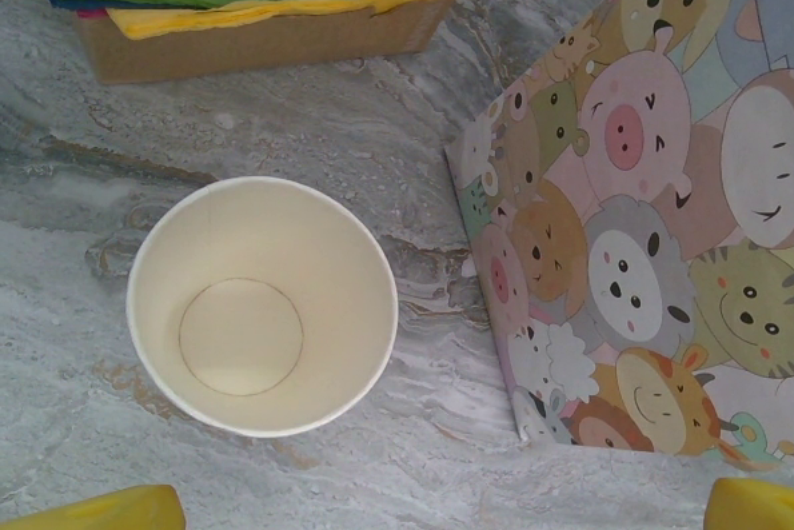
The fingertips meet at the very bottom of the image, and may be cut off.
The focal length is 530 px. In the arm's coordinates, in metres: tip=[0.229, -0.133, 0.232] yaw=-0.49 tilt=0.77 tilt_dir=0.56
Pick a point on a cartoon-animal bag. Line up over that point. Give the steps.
Cartoon-animal bag: at (654, 186)
Going straight down, the gripper lands at: (266, 450)
Offset right in the picture: about 0.115 m
Offset up in the picture: about 0.105 m
Picture right, in the arm's axes = (cos(yaw), sin(yaw)) = (cos(-0.49), sin(-0.49)) = (0.882, -0.471)
Picture up, in the arm's axes = (-sin(yaw), cos(yaw)) = (0.471, 0.882)
Move = offset right * picture right + offset up * picture up = 0.115 * (0.882, -0.471) + 0.105 * (0.471, 0.882) = (0.151, 0.038) m
New position = tip + move = (0.229, -0.133) + (0.151, 0.038) = (0.380, -0.095) m
Length of the move = sqrt(0.151^2 + 0.038^2) = 0.156 m
Lined up already (within 0.02 m)? 0.156 >= 0.02, so no
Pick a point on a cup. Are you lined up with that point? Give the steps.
Cup: at (262, 294)
Going straight down, the gripper lands at: (266, 450)
Offset right in the picture: about -0.011 m
Offset up in the picture: about 0.082 m
Picture right, in the arm's axes = (cos(yaw), sin(yaw)) = (cos(-0.49), sin(-0.49)) = (0.882, -0.471)
Picture up, in the arm's axes = (-sin(yaw), cos(yaw)) = (0.471, 0.882)
Move = offset right * picture right + offset up * picture up = -0.011 * (0.882, -0.471) + 0.082 * (0.471, 0.882) = (0.029, 0.078) m
New position = tip + move = (0.229, -0.133) + (0.029, 0.078) = (0.258, -0.055) m
Length of the move = sqrt(0.029^2 + 0.078^2) = 0.083 m
Lined up (within 0.02 m)? 0.083 >= 0.02, so no
